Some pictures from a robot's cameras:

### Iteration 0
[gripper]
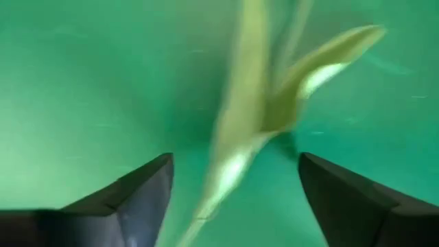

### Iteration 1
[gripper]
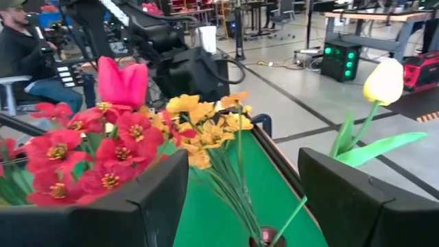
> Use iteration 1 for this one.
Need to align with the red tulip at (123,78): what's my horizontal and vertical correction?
The planar move that aligns the end effector with the red tulip at (123,78) is 9.2 cm to the left and 2.4 cm up.
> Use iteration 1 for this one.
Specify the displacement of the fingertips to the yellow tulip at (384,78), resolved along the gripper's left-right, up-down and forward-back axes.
In the end effector's own frame, reaching the yellow tulip at (384,78) takes a move of 15.6 cm to the right, 2.0 cm up and 12.5 cm forward.
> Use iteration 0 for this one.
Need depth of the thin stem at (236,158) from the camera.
The camera depth at the thin stem at (236,158) is 10.6 cm.
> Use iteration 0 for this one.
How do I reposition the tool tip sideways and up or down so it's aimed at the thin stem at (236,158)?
To center the thin stem at (236,158) on the tool axis, the gripper moves 0.2 cm to the left and 0.2 cm up.
